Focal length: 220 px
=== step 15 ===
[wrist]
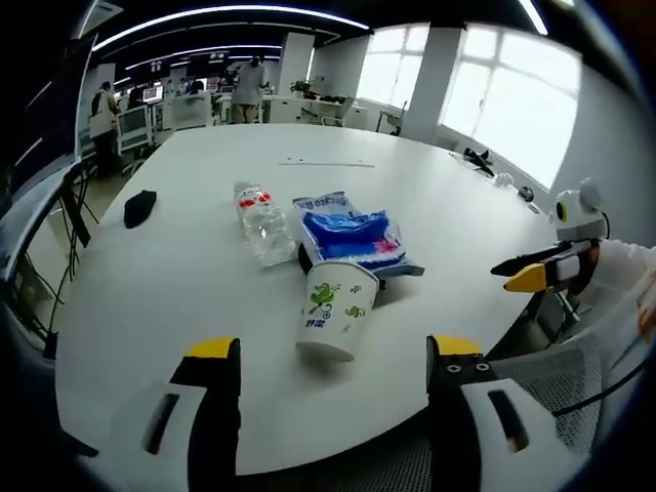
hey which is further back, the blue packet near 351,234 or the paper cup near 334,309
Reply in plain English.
In this photo, of the blue packet near 351,234 and the paper cup near 334,309, the more distant one is the blue packet.
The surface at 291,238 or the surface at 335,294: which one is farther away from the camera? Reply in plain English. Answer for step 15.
Of the surface at 291,238 and the surface at 335,294, the more distant from the viewpoint is the surface at 291,238.
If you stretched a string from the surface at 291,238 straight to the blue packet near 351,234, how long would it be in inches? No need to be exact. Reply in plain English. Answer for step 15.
In the real scene, the surface at 291,238 and the blue packet near 351,234 are separated by 4 inches, point to point.
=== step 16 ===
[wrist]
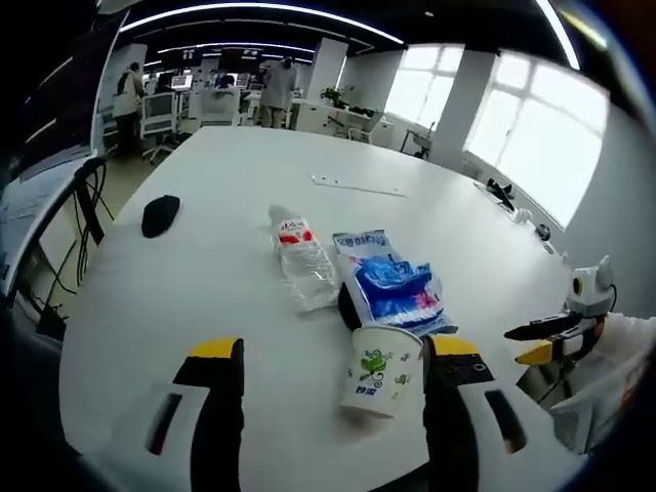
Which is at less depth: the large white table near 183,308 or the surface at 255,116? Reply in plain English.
When the large white table near 183,308 and the surface at 255,116 are compared by distance to the camera, the closer is the large white table near 183,308.
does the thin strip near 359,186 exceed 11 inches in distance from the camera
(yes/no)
yes
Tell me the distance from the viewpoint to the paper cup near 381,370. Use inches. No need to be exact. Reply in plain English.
The paper cup near 381,370 has a depth from the camera of 6 inches.
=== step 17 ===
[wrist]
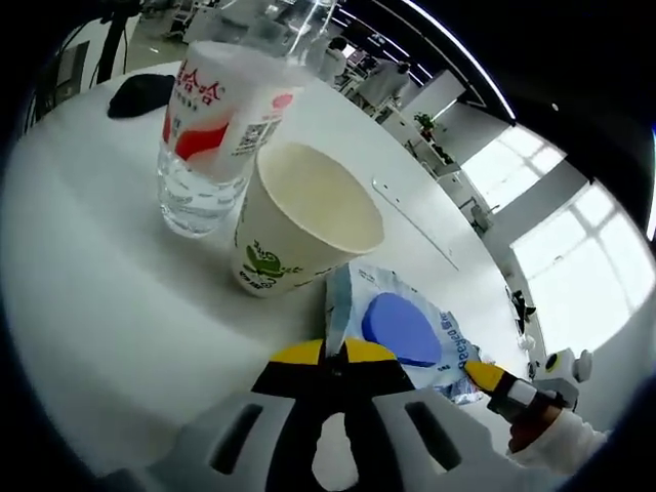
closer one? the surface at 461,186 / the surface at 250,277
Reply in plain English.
Looking at the surface at 461,186 and the surface at 250,277, what sits nearer the lens is the surface at 250,277.
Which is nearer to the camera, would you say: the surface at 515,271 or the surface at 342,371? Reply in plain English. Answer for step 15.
In the comparison between the surface at 515,271 and the surface at 342,371, the closer to the camera is the surface at 342,371.
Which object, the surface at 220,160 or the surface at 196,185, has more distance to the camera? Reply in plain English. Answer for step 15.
Between the surface at 220,160 and the surface at 196,185, the object deeper in the scene is the surface at 220,160.
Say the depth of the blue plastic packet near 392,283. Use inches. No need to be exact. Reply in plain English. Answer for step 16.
The blue plastic packet near 392,283 appears at a camera distance of 10 inches.
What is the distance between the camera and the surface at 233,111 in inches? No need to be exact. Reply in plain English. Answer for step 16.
From where the picture was taken, the surface at 233,111 is about 75 inches away.
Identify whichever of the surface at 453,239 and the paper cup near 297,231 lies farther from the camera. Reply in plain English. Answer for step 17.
In terms of distance to the camera, between the surface at 453,239 and the paper cup near 297,231 the larger belongs to the surface at 453,239.
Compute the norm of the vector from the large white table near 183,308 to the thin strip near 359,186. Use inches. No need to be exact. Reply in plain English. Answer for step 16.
The distance separating the large white table near 183,308 and the thin strip near 359,186 is roughly 20 inches.
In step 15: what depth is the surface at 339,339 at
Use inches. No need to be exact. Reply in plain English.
Seen from the camera, the surface at 339,339 lies at a depth of 6 inches.
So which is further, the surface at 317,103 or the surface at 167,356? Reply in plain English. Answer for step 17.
Comparing how far the surface at 317,103 and the surface at 167,356 are from the camera, the farther is the surface at 317,103.
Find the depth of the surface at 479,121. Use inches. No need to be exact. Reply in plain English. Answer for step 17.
The surface at 479,121 has a depth from the camera of 150 inches.
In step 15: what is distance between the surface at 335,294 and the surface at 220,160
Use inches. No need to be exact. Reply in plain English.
The Euclidean distance from the surface at 335,294 to the surface at 220,160 measures 21 inches.
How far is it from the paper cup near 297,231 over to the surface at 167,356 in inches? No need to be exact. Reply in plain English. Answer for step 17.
Measured in 3D, the distance from the paper cup near 297,231 to the surface at 167,356 is 4 inches.
